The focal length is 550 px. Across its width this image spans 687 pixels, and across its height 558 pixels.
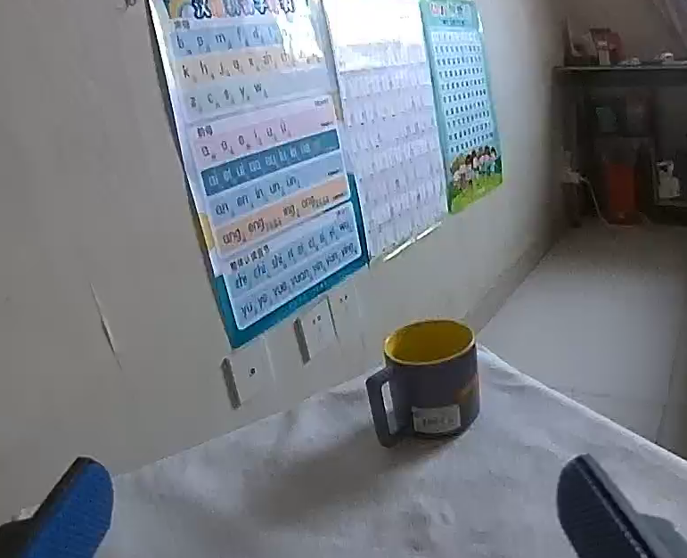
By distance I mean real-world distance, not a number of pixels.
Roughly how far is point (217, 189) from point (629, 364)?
1091mm

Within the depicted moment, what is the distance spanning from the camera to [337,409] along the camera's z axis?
1.803ft

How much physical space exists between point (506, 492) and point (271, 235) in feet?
2.02

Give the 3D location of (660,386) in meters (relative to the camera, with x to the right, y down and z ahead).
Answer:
(0.766, 0.249, 1.144)

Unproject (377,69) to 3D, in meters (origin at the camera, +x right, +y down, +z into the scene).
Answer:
(0.073, -0.446, 1.110)

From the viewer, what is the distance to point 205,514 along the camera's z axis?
1.408ft

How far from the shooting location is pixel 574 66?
2248 mm

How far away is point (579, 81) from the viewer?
89.66 inches

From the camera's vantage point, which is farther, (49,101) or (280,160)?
(280,160)

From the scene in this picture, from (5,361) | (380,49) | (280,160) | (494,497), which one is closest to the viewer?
(494,497)

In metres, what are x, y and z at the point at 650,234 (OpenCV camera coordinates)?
(1.303, -0.201, 2.071)

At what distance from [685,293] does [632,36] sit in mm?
1343

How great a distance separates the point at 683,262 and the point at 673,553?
81.90 inches

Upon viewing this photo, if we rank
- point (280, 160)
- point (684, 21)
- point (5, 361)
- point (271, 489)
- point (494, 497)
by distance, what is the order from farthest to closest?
point (684, 21) → point (280, 160) → point (5, 361) → point (271, 489) → point (494, 497)

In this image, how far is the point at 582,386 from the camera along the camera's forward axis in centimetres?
123.5

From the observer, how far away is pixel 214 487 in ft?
1.52

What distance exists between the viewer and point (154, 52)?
69.3 cm

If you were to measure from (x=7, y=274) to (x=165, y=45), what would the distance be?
1.264ft

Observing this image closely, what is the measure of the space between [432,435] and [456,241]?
40.23 inches

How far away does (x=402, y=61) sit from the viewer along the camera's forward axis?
1186 millimetres

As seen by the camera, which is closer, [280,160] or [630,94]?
[280,160]

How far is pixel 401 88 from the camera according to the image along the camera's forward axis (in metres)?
1.19
